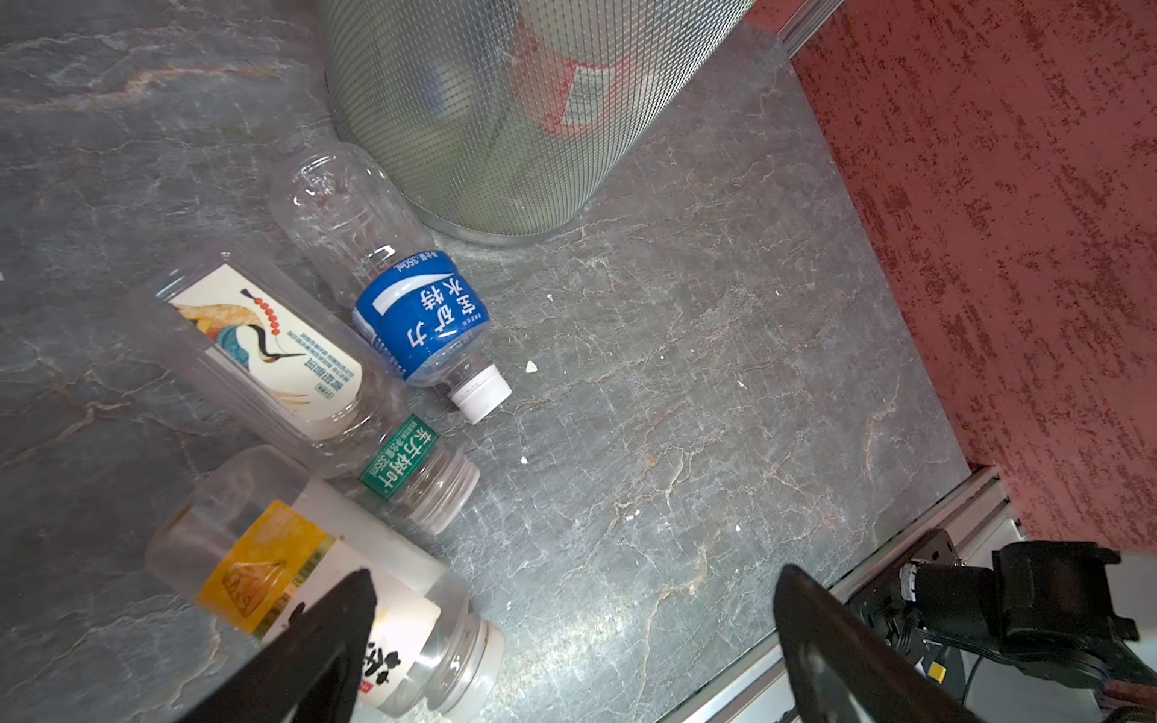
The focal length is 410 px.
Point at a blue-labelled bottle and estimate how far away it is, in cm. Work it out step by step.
Pixel: (339, 209)
Endpoints: (352, 314), (436, 250)
Size in pixels = sqrt((436 - 352)^2 + (314 - 250)^2) = 106 px
Actual size ≈ 5.5 cm
Depth = focal length * actual size / size in pixels = 410 * 5.5 / 106 = 21.3 cm
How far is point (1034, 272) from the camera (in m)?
0.526
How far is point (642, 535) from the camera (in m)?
0.300
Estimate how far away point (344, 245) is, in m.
0.218
